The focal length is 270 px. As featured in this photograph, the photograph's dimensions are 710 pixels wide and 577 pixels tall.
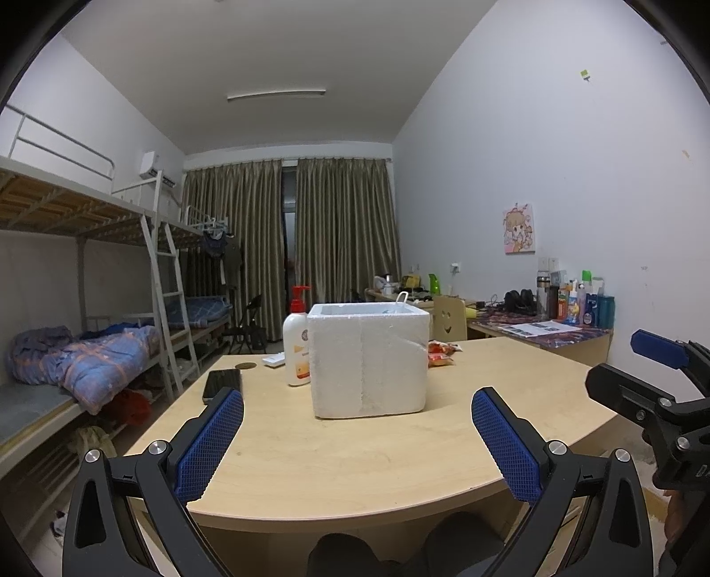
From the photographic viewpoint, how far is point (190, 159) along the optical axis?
3352mm

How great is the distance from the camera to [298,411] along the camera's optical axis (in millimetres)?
420

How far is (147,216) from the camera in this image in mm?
1446

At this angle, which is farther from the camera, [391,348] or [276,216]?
[276,216]

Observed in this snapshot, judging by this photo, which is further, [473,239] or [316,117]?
[316,117]

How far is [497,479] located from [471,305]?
1.759 metres

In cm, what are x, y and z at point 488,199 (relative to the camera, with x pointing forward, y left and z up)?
(175.6, -97.9, 81.8)

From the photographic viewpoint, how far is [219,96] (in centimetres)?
213.6

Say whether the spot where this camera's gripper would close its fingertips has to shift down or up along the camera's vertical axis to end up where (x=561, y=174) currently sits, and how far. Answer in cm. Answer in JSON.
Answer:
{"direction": "up", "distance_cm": 75.4}

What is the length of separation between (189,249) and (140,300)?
4.234 feet

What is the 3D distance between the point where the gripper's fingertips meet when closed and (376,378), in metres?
0.271

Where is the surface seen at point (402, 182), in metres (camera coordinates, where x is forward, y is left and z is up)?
(3.575, -0.644, 1.805)

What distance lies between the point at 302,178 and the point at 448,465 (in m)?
4.100

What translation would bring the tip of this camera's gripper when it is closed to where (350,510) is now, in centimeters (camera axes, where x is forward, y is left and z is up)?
(7.9, 0.6, -15.7)

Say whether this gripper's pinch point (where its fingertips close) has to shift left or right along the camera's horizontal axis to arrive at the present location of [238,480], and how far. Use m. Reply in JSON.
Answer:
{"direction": "left", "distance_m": 0.132}

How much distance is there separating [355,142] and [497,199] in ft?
9.891

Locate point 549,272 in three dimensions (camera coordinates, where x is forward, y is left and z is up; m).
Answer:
(1.244, -1.075, 0.204)

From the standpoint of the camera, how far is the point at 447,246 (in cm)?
250.7

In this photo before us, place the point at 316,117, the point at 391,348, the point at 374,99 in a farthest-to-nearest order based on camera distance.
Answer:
the point at 316,117
the point at 374,99
the point at 391,348

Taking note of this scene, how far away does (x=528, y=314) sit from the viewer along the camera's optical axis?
1.245 meters

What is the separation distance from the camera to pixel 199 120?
2.497 meters

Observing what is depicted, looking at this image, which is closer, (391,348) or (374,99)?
(391,348)

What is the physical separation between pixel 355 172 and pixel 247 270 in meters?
2.169

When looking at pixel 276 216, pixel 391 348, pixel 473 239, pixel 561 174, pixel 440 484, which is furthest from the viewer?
pixel 276 216

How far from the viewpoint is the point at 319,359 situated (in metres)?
0.380

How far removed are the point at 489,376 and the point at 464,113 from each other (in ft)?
7.593

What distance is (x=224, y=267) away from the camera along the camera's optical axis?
10.492ft
